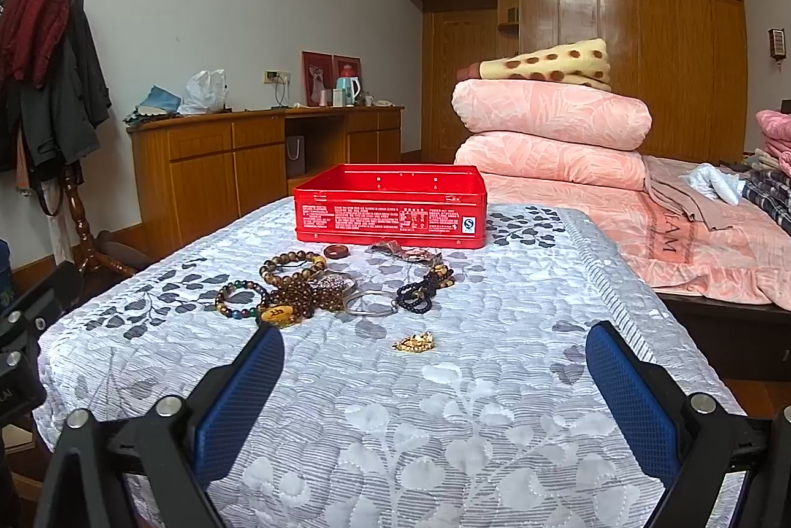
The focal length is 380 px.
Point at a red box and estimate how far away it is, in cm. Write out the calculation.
Location: (390, 202)
Opposite edges: (294, 201), (486, 208)
Apparent size = sqrt((486 - 294)^2 + (208 - 201)^2) = 192 px
Actual size: about 24.2 cm
Distance = focal length * actual size / apparent size = 380 * 24.2 / 192 = 47.9 cm
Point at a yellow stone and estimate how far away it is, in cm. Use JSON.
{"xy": [279, 315], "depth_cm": 28.8}
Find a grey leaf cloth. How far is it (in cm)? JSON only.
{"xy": [435, 463], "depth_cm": 16.3}
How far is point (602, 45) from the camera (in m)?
1.071
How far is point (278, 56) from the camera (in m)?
2.428
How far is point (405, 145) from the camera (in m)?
4.342
